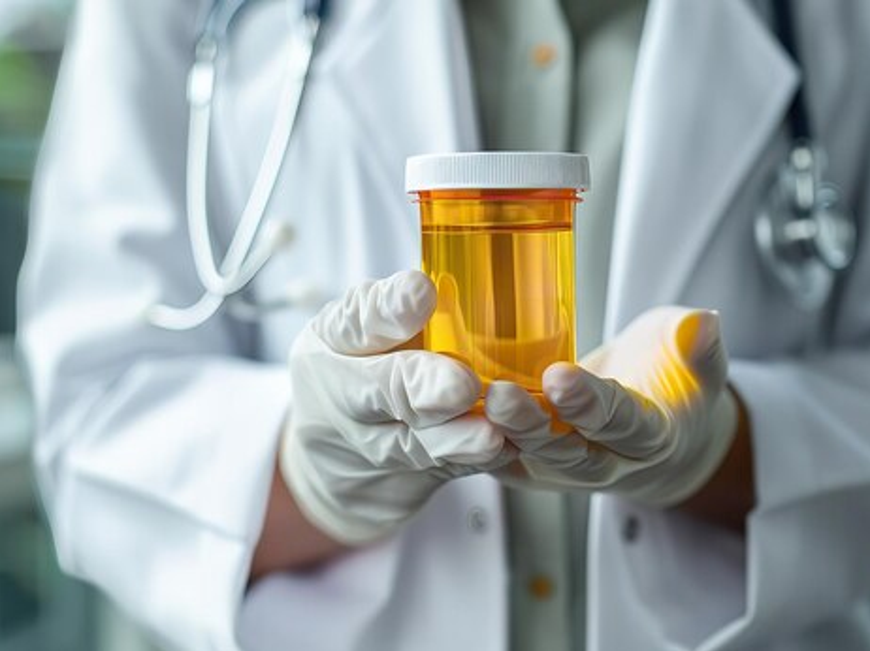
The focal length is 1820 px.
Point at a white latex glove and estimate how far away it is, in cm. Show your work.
Location: (379, 414)
Edges: (370, 540), (390, 277)
Apparent span = √((390 − 370)² + (540 − 277)²) = 264 px
Real span ≈ 10.1 cm
Distance = focal length × real span / apparent span = 1820 × 10.1 / 264 = 69.6 cm
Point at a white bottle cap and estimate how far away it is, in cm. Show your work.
Location: (498, 172)
Edges: (405, 172), (588, 170)
Apparent span = √((588 − 405)² + (172 − 170)²) = 183 px
Real span ≈ 6.5 cm
Distance = focal length × real span / apparent span = 1820 × 6.5 / 183 = 64.6 cm
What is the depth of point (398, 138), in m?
0.86
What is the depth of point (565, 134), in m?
0.84
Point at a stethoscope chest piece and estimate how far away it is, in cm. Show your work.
Location: (805, 232)
Edges: (797, 143), (810, 309)
Apparent span = √((810 − 797)² + (309 − 143)²) = 167 px
Real span ≈ 7.6 cm
Distance = focal length × real span / apparent span = 1820 × 7.6 / 167 = 82.8 cm
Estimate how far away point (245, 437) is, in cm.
85.8
